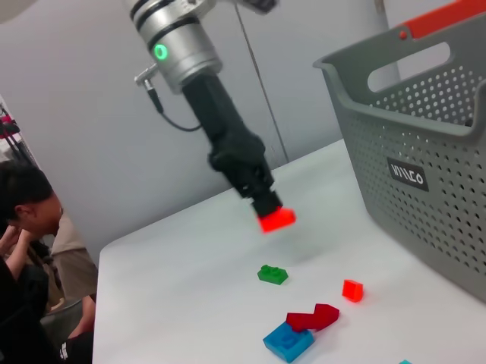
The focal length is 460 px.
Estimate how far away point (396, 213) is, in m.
0.456
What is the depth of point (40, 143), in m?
0.744
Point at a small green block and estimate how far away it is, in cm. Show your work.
Location: (274, 274)
Edges: (259, 271), (286, 278)
Span in pixels = √((286 − 259)² + (278 − 271)²) = 28 px
Physical span ≈ 3.3 cm
Distance = focal length × physical span ÷ span in pixels = 460 × 3.3 ÷ 28 = 54.2 cm
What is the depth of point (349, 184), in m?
0.669
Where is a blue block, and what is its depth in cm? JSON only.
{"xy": [285, 343], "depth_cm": 39.9}
